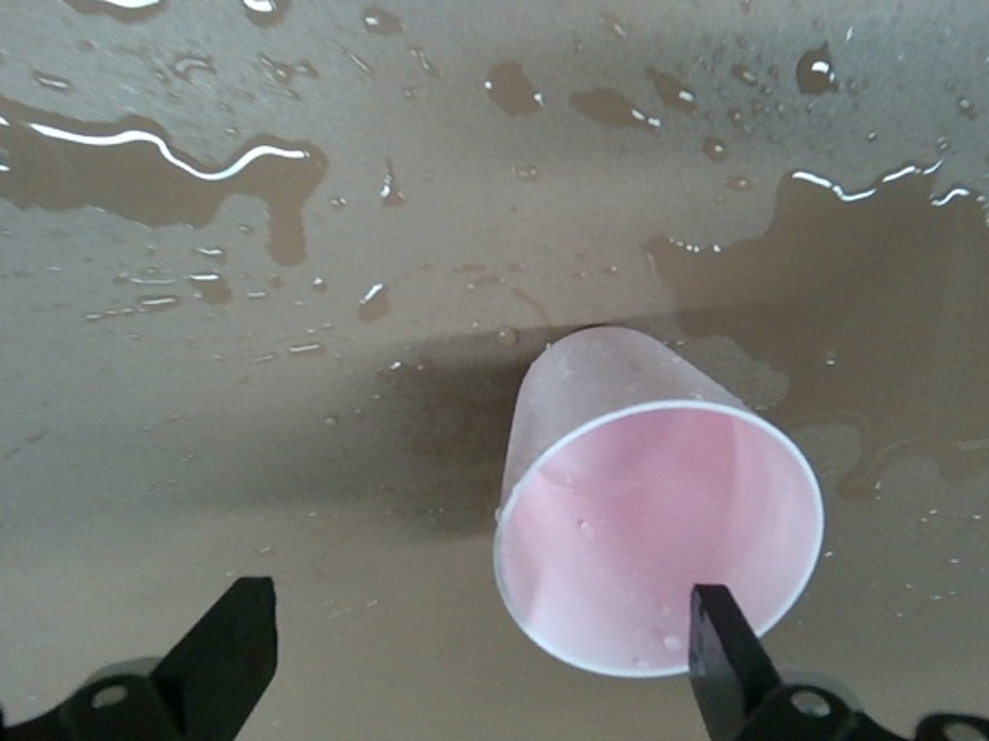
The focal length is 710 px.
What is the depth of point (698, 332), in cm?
23.5
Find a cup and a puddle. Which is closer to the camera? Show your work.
Cup: at (651, 488), depth ≈ 23.2 cm
Puddle: at (22, 155), depth ≈ 20.2 cm
Comparison: 20.2 < 23.2
Closer: puddle
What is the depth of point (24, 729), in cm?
10.4
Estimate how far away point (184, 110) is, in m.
0.200
